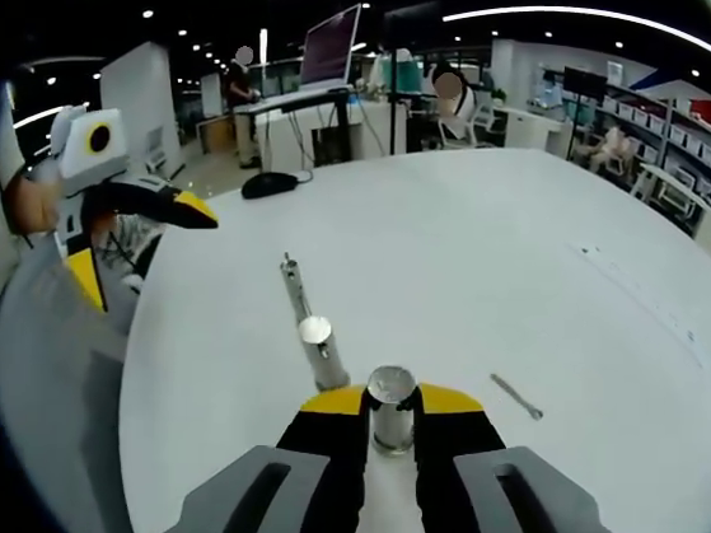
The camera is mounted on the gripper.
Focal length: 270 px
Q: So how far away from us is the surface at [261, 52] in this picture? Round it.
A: 3.70 m
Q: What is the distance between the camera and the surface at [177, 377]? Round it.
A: 0.19 m
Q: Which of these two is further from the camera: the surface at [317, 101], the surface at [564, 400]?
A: The surface at [317, 101]
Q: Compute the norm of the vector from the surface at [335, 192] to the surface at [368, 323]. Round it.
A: 0.29 m
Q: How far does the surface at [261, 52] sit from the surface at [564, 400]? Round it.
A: 5.83 m
